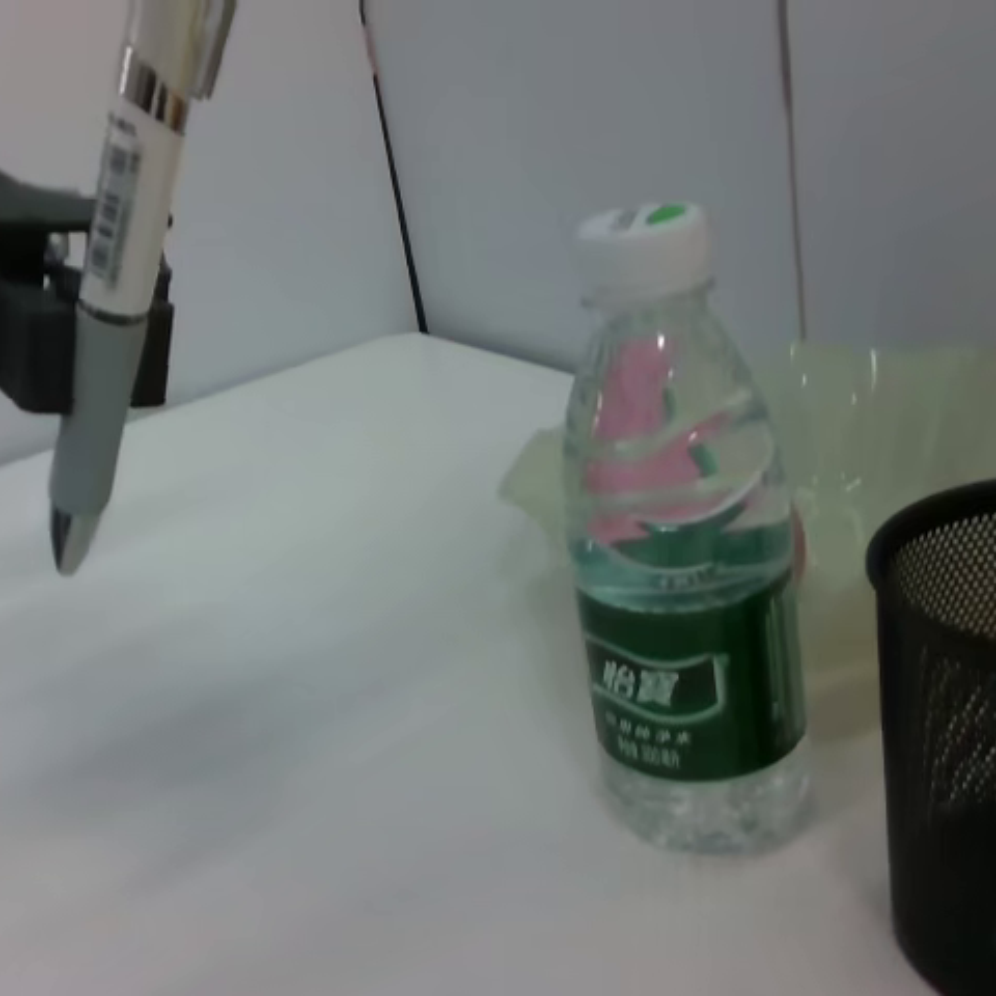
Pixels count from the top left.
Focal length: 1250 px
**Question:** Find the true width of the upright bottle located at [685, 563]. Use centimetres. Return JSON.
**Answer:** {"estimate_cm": 6.0}

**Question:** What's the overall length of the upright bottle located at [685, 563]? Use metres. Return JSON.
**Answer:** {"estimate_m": 0.181}

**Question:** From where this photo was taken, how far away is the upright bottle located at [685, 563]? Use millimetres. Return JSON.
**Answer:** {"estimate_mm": 324}

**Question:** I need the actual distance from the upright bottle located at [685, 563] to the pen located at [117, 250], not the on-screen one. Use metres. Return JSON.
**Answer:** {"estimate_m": 0.163}

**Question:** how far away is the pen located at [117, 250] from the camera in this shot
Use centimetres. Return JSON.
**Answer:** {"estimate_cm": 30.4}

